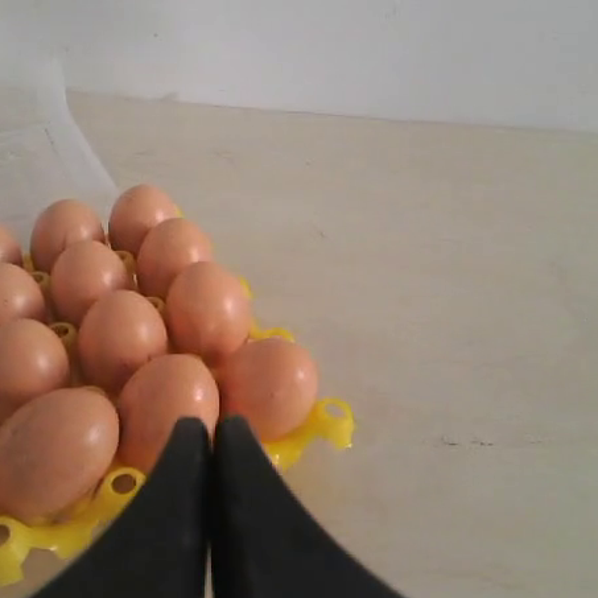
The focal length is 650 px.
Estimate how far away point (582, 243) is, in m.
0.45
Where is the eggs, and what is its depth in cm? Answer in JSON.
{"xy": [119, 338], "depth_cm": 26.8}
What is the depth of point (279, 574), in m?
0.07
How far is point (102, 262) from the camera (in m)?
0.31
